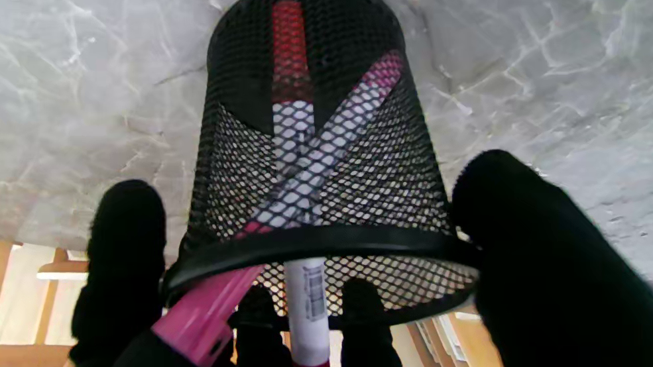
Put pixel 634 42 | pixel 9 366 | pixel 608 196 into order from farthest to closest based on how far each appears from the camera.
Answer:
1. pixel 608 196
2. pixel 9 366
3. pixel 634 42

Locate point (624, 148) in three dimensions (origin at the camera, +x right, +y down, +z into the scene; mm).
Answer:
(172, -20, 224)

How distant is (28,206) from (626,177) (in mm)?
401

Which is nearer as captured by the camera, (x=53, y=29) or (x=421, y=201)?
(x=421, y=201)

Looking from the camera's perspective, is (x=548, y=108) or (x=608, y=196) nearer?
(x=548, y=108)

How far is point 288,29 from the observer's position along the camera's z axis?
10.9 centimetres

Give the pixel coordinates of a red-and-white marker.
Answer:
[304, 314]

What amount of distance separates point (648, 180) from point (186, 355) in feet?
1.020

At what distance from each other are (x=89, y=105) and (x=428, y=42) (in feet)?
0.498

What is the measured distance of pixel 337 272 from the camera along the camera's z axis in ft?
0.438

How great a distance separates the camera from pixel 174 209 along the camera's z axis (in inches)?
9.72

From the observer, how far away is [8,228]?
0.253 m

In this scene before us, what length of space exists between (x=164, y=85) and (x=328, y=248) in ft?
0.401

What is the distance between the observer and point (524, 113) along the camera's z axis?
19.1 centimetres

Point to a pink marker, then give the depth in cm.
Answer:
(211, 314), 7.4 cm

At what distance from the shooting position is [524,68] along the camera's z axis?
0.164 metres

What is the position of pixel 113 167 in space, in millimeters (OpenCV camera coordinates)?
(-124, -9, 200)

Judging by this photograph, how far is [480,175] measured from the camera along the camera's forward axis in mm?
80

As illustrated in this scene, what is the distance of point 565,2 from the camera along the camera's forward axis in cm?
13.8
